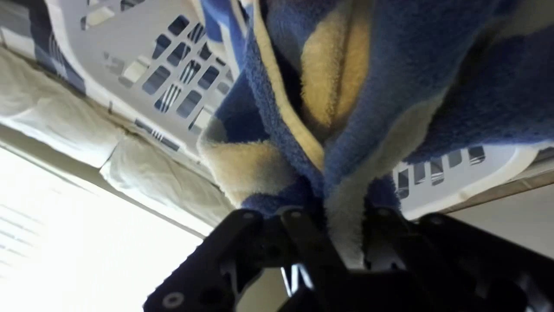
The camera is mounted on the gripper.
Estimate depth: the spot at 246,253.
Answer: Depth: 10.3cm.
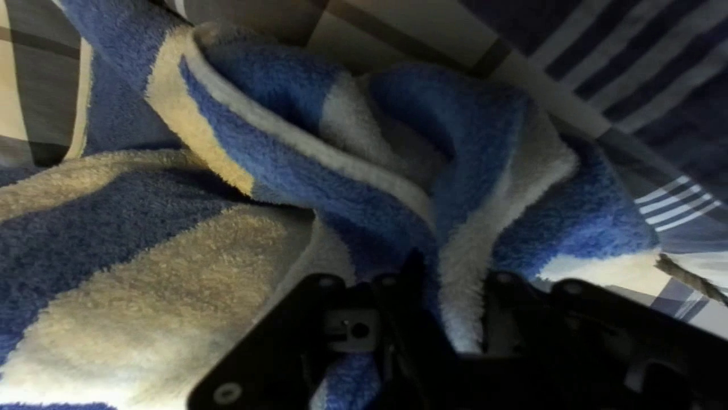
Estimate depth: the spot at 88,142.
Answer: Depth: 33.6cm.
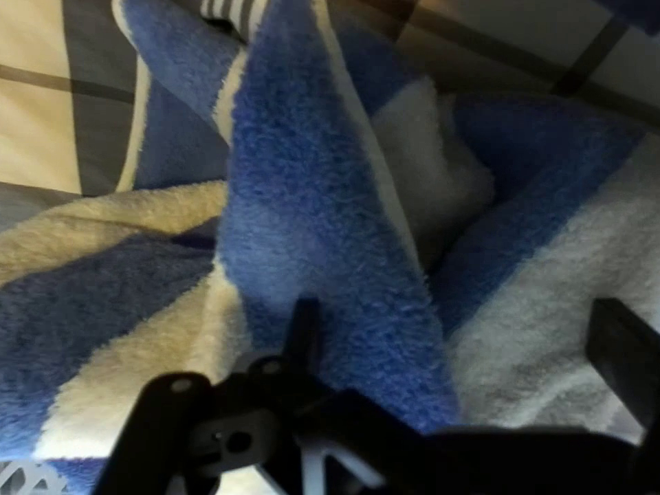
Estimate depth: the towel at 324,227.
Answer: Depth: 14.9cm.
